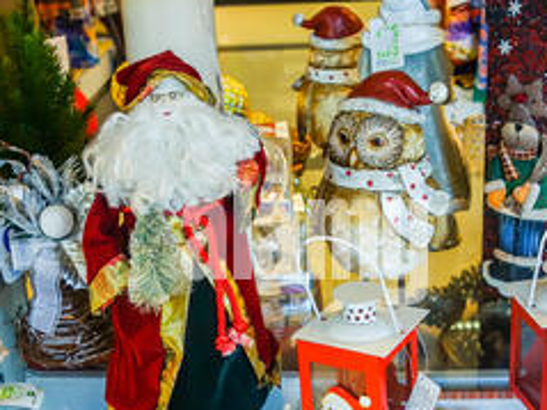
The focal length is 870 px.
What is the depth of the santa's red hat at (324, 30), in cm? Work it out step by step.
Opposite edges: (294, 23), (363, 23)
Real size ≈ 11.2 cm
Size in the image = 363 - 294 = 69 px
Depth = focal length · real size / size in the image = 870 · 11.2 / 69 = 141.2 cm
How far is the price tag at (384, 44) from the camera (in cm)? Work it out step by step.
Opposite edges: (378, 17), (387, 70)
Real size ≈ 8.1 cm
Size in the image = √((387 - 378)² + (70 - 17)²) = 54 px
Depth = focal length · real size / size in the image = 870 · 8.1 / 54 = 130.5 cm
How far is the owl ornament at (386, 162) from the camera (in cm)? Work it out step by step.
Opposite edges: (360, 81), (403, 277)
Real size ≈ 27.0 cm
Size in the image = √((403 - 360)² + (277 - 81)²) = 201 px
Depth = focal length · real size / size in the image = 870 · 27.0 / 201 = 116.9 cm
